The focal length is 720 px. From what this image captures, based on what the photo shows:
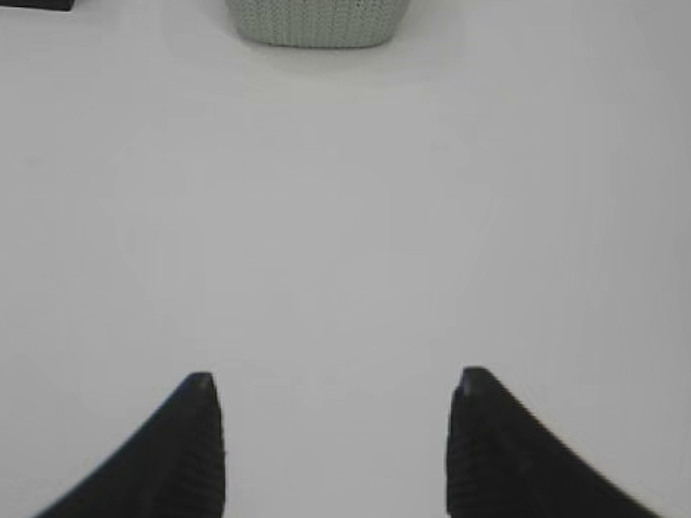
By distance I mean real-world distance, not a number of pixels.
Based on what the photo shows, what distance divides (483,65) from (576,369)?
25.0 centimetres

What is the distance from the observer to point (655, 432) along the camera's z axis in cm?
36.7

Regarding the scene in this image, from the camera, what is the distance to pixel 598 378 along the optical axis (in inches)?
15.07

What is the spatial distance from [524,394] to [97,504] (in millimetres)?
320

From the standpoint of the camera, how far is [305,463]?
34.1 cm

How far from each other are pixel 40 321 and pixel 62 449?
0.073 metres

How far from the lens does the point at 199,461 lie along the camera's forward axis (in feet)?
0.324

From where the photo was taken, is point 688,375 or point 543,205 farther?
point 543,205

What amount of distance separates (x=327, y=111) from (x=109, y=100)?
145 mm

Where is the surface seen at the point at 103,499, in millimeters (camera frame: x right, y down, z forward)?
(-27, 26, 80)

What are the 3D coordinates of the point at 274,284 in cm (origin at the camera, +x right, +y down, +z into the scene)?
(-3.9, 1.4, 39.9)

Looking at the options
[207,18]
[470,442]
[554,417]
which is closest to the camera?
[470,442]

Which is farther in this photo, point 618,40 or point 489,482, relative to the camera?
point 618,40

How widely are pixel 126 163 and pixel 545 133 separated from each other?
27.7cm

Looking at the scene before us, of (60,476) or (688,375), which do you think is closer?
(60,476)

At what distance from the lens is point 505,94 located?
1.678 feet

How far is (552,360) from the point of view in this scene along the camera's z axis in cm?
38.6

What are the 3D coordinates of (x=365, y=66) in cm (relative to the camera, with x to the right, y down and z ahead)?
(1.4, -14.0, 51.7)

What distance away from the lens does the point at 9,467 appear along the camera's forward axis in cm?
32.9

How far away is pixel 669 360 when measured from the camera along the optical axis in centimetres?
39.3

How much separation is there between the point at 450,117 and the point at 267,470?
0.272 m

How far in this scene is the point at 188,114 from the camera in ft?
1.549

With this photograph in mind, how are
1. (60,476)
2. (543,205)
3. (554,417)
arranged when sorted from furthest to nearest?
(543,205) > (554,417) > (60,476)
